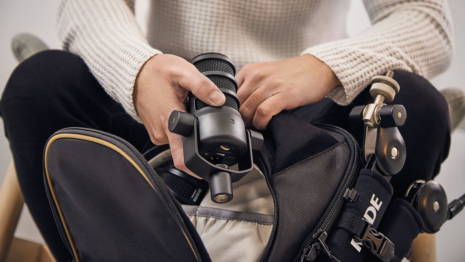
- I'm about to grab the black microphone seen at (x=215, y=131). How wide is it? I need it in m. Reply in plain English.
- About 0.092 m, judging by the image.
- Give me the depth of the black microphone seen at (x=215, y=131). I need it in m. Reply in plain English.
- Depth: 0.349 m.
